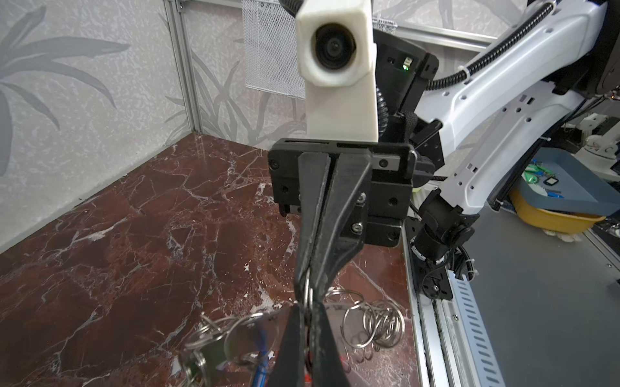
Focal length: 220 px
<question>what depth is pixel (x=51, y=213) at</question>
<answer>Estimated at 454 millimetres.</answer>
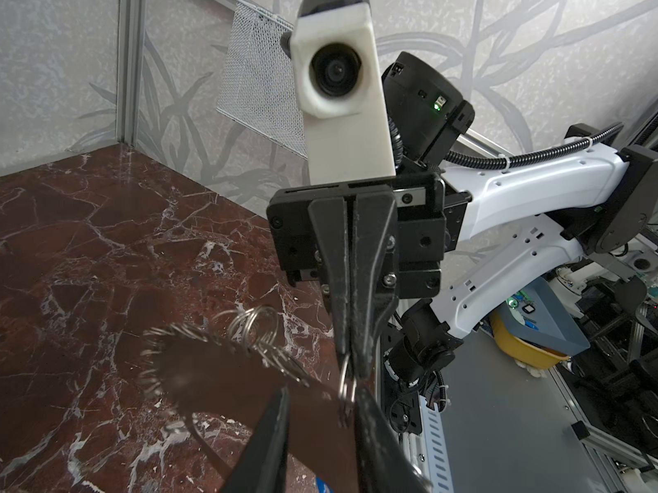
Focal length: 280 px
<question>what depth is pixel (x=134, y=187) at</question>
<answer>Estimated at 570 millimetres.</answer>
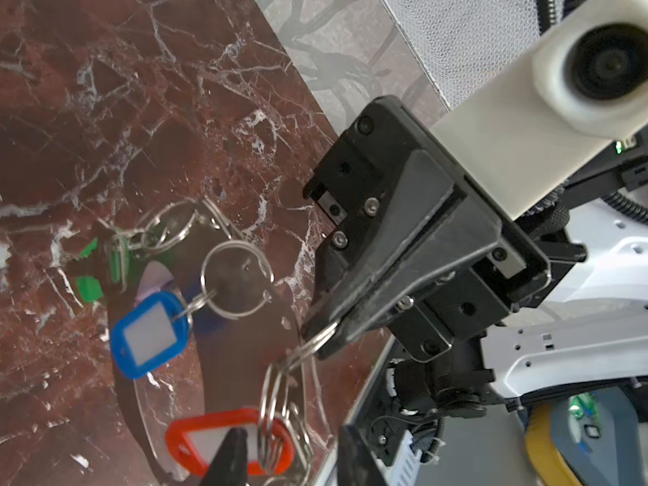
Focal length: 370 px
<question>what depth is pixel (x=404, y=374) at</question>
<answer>Estimated at 521 millimetres.</answer>
